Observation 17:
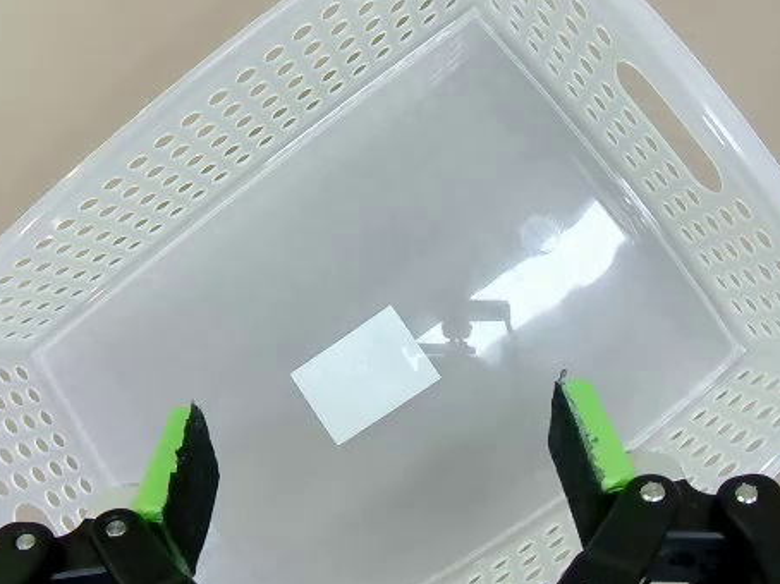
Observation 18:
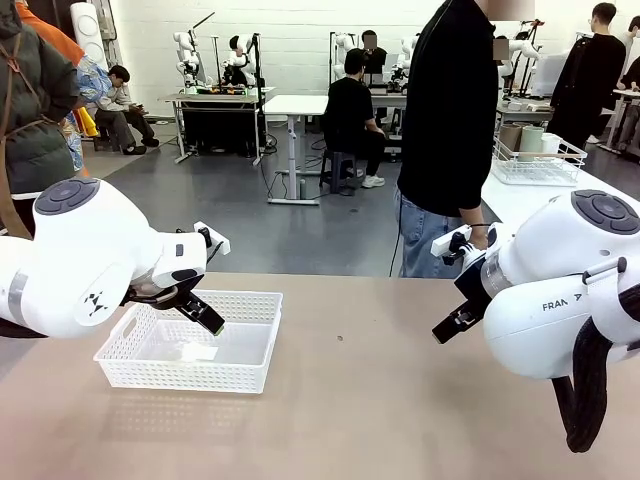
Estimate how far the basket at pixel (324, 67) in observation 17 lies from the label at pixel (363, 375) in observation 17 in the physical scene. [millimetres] ~120mm.
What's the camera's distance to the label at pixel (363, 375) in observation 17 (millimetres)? ~241mm.
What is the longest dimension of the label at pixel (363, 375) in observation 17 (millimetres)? ~50mm.
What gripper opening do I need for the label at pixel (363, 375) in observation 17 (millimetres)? ~36mm.
